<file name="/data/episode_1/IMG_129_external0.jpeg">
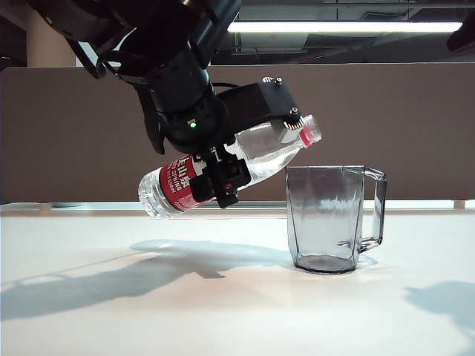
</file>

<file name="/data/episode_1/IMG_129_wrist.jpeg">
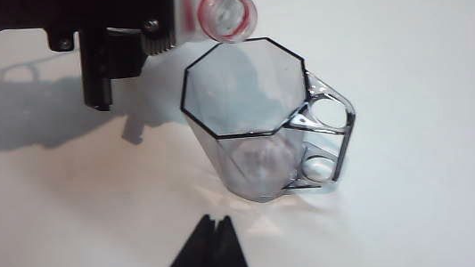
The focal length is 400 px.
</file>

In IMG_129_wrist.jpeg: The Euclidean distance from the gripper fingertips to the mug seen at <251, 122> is 230 millimetres.
